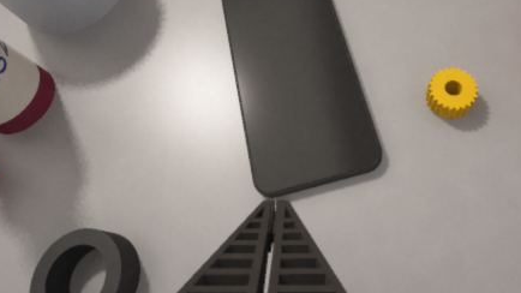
**Question:** If we only count the gripper's forward direction, how far is the roll of tape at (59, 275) from the fingertips, in cm? A rough figure will do. Write numbers in words.
**Answer:** Four centimetres

**Question:** which direction should the robot hand go, and how much, to face the phone straight on
Measure in cm. A rough figure will do. Write numbers in words.
**Answer:** One centimetre to the right, three centimetres up

**Question:** Robot, is the spot at (101, 82) under 10 centimetres from your finger tips?
**Answer:** No

